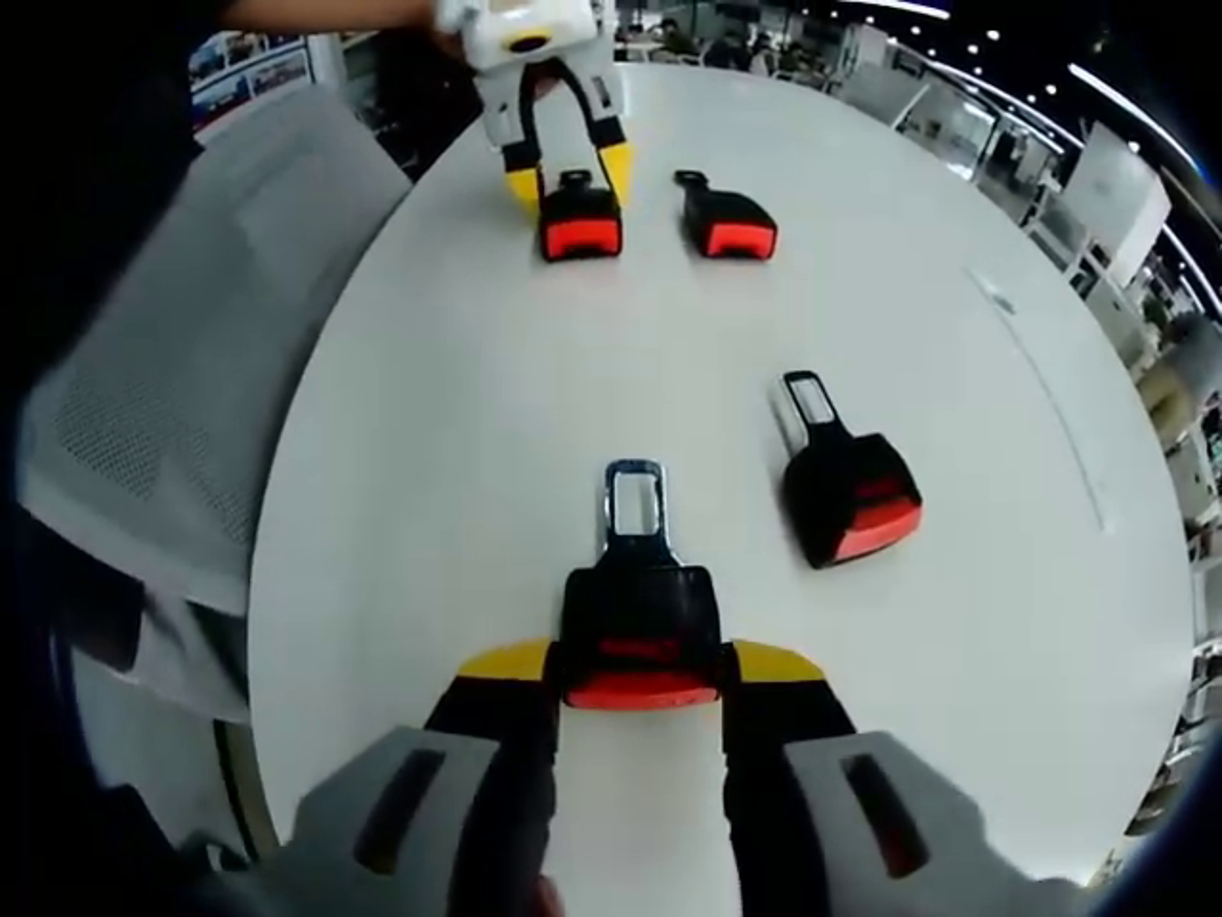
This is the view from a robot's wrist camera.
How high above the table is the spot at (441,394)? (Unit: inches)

0.0 inches.

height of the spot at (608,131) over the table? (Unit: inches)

2.8 inches.

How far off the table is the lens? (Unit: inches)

5.8 inches.

